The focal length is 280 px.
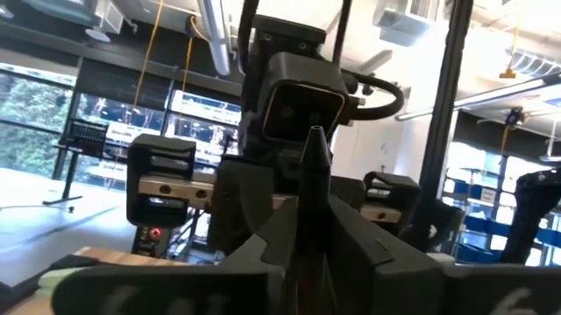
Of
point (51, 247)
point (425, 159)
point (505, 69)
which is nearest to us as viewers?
point (425, 159)

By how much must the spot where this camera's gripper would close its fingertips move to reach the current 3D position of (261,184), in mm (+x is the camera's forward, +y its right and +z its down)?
(43, -22, -6)

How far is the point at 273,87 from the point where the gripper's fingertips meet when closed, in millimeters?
83

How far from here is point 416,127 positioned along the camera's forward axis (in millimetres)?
4257

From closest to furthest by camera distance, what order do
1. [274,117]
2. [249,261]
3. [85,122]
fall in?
1. [249,261]
2. [274,117]
3. [85,122]

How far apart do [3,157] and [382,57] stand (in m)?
5.295

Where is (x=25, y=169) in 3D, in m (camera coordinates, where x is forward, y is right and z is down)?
(3.844, -3.525, 0.125)

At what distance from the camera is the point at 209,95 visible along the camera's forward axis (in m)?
4.331

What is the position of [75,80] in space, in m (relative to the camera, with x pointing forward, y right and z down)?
(3.990, -2.950, -1.141)

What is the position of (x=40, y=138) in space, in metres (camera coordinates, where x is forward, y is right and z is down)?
(3.878, -3.352, -0.298)

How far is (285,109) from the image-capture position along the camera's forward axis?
0.172m

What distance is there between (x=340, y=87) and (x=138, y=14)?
4835mm

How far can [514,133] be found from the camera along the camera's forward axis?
4606 millimetres

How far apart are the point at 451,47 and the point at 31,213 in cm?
389.6

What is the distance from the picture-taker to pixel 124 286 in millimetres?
36

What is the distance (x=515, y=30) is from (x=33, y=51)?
5951mm

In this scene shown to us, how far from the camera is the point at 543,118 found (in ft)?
13.429

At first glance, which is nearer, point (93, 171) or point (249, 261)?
point (249, 261)

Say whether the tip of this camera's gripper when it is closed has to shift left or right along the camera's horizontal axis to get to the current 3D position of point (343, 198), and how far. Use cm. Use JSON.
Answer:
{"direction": "right", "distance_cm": 2.5}

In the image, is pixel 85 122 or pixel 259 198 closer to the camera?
pixel 259 198

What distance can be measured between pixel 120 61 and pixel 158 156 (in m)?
4.800

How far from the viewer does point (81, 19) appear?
12.165 ft

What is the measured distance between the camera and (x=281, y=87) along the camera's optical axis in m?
0.161

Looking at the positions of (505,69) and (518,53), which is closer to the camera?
(518,53)

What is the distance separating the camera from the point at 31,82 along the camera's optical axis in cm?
388.8

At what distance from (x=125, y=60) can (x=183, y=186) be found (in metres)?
4.791

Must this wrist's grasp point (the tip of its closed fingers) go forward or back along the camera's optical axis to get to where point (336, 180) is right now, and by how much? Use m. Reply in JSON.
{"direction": "forward", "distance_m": 0.053}
